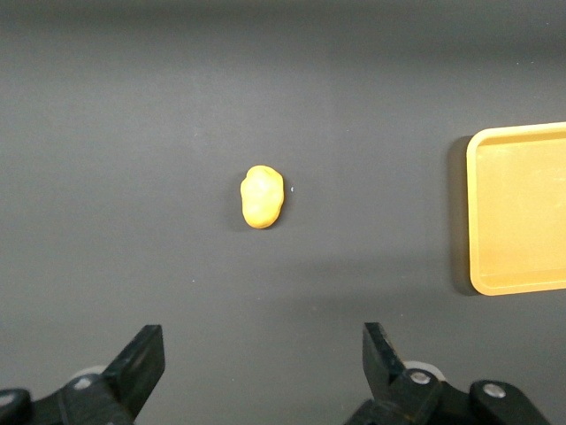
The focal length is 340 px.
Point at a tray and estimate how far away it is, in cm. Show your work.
Location: (516, 163)
Edges: (516, 127), (516, 292)
Apparent size = 292 - 127 = 165 px
Physical size ≈ 25.9 cm
Distance from the camera = focal length · physical size / apparent size = 340 · 25.9 / 165 = 53.4 cm
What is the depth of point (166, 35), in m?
0.518
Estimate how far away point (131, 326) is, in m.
0.563
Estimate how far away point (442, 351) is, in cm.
58.1
